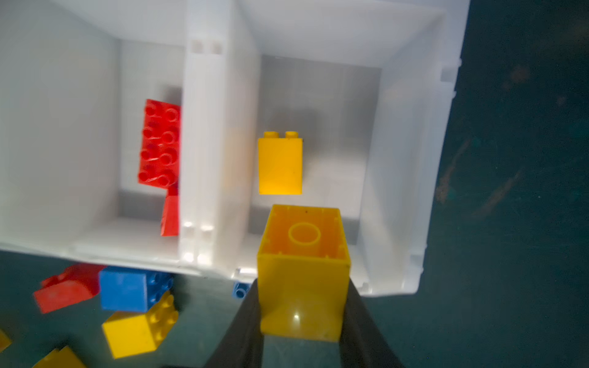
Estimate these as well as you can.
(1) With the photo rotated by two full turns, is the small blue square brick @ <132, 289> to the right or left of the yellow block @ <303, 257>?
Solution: left
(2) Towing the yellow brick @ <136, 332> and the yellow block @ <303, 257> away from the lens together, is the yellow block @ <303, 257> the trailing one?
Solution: yes
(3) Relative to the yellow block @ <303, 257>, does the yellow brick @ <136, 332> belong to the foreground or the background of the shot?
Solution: the background
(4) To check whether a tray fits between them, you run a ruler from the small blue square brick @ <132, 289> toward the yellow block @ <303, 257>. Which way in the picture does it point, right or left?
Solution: right
